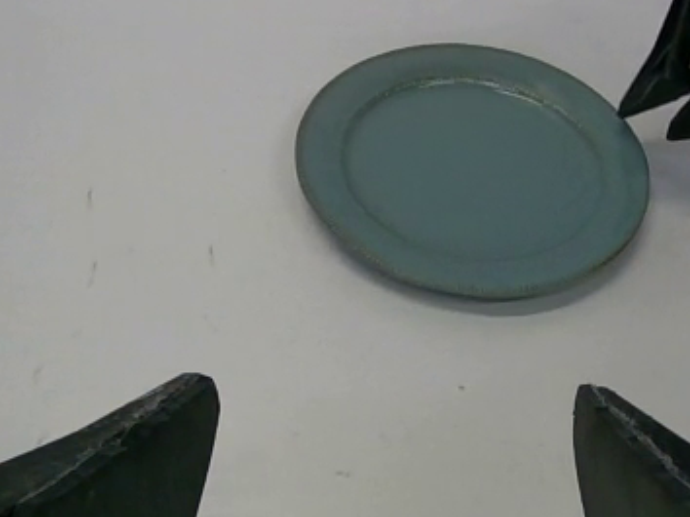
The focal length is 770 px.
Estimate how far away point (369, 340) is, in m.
0.407
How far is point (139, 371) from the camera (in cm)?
38.4
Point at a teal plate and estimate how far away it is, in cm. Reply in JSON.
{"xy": [470, 170], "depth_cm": 47.9}
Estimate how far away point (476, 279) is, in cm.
41.9
